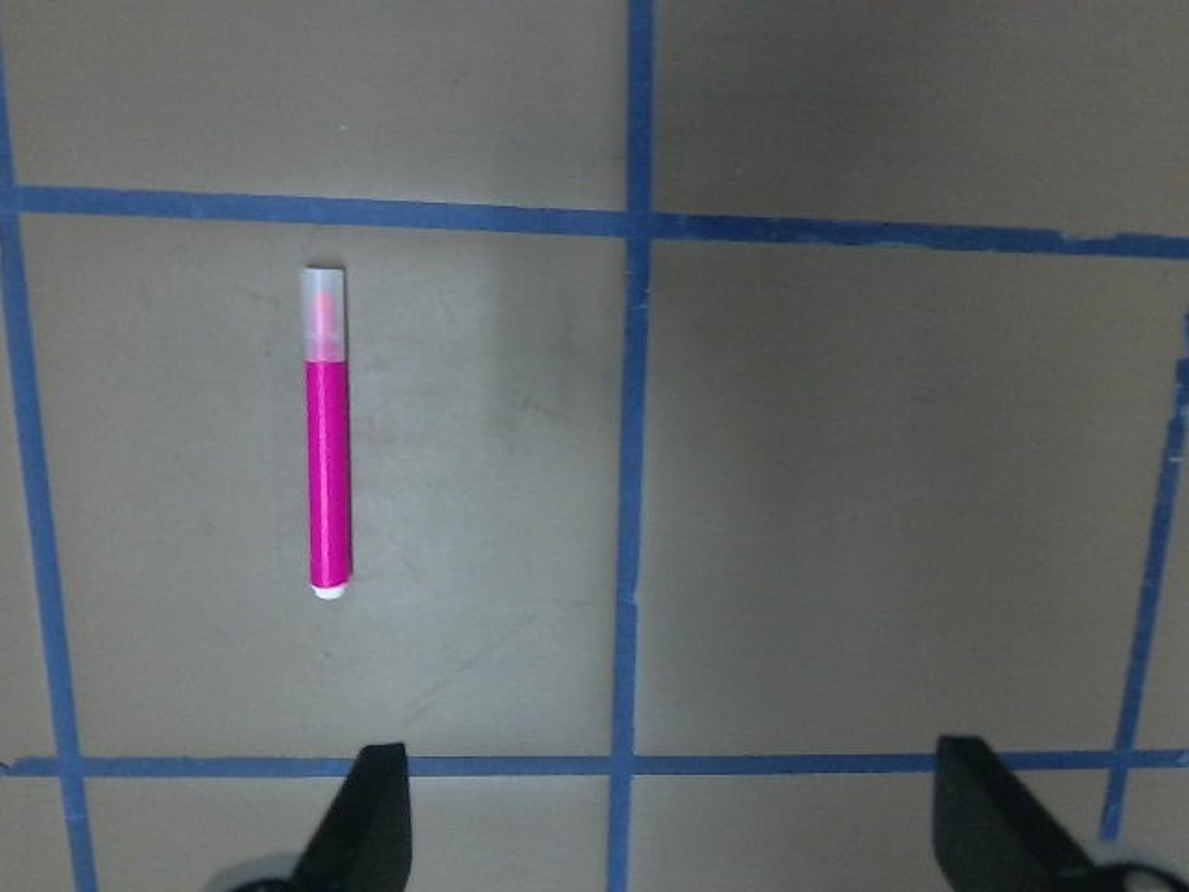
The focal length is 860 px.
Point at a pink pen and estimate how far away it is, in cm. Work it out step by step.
Pixel: (327, 426)
Edge pixels: (323, 269), (331, 598)
Size in the image = √((331 − 323)² + (598 − 269)²) = 329 px
Real size ≈ 13.4 cm
Depth = focal length × real size / size in the image = 860 × 13.4 / 329 = 35.0 cm
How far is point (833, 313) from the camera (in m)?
0.358
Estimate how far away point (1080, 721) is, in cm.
40.9
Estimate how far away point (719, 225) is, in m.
0.346
